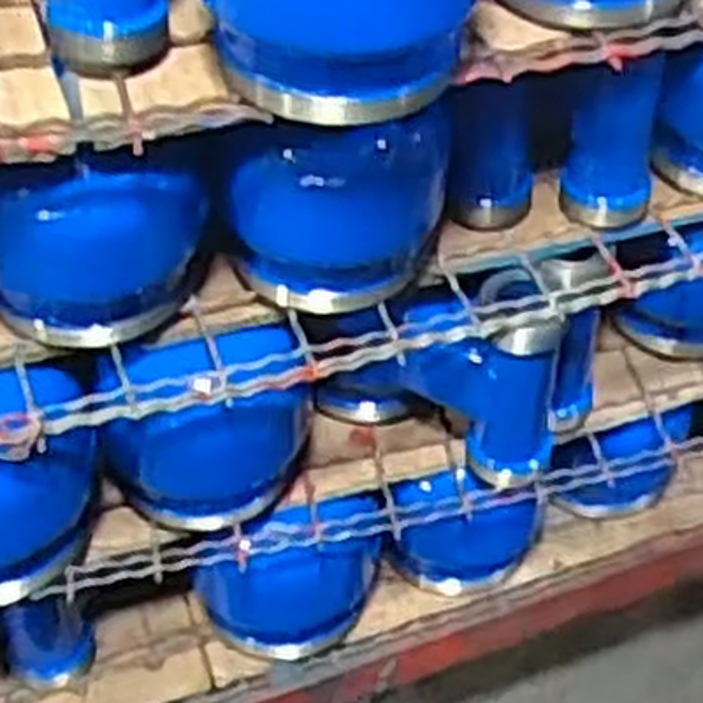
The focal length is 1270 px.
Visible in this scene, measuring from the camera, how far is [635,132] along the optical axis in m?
0.538

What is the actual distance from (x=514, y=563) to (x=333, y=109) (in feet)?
1.195

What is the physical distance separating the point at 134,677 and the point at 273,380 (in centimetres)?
23.1

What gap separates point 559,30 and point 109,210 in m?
0.178

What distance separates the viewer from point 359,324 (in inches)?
20.87

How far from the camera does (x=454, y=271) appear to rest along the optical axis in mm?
557

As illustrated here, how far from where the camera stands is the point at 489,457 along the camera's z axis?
0.603m

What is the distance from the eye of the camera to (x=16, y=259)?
1.556 feet

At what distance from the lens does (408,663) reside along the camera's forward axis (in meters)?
0.662

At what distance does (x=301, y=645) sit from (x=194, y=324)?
20.8 cm

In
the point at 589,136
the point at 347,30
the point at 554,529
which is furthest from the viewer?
the point at 554,529

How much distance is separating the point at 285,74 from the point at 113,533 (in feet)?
0.901

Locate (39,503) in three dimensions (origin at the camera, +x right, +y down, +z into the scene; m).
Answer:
(-0.121, 0.059, 0.515)

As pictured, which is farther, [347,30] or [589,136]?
[589,136]

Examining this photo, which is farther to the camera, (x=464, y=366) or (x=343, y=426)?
(x=343, y=426)

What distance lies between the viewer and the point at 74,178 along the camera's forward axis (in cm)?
45.8

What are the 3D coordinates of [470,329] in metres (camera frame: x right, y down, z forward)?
(0.050, -0.009, 0.532)

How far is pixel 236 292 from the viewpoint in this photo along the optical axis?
539 mm

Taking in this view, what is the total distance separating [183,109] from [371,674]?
0.341 m

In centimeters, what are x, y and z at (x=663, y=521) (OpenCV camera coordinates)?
(17.9, 9.7, 72.8)

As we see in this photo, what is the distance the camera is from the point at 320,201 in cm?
48.7

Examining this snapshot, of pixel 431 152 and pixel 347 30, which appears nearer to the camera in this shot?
pixel 347 30

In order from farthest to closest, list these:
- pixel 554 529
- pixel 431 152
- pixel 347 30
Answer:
pixel 554 529, pixel 431 152, pixel 347 30
